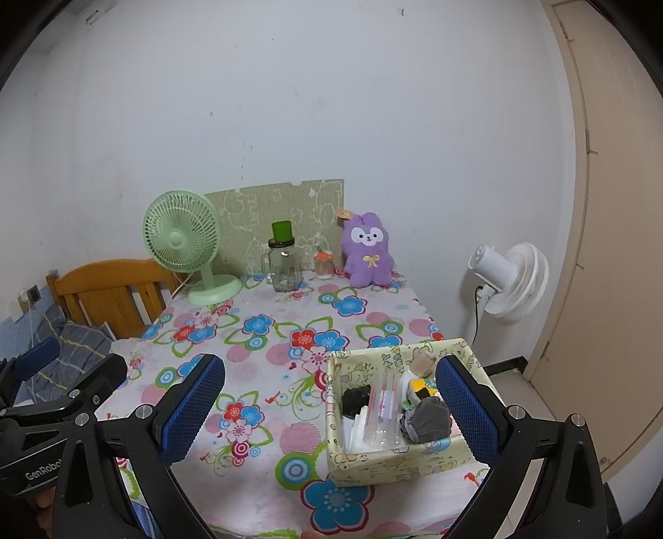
Relative to the camera, the point at (461, 402) sits at a depth of 3 inches.
In the comparison between the point at (316, 396) and the point at (235, 268), the closer to the camera is the point at (316, 396).
The camera is separated from the point at (463, 418) by 3 inches.
